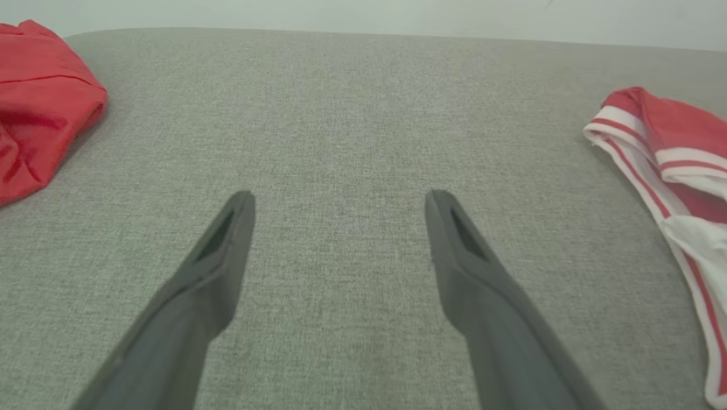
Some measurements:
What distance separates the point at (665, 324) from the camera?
18.5 centimetres
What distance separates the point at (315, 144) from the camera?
25.2 centimetres
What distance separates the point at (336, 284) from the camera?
18.7 centimetres
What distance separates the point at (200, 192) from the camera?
21.9 centimetres
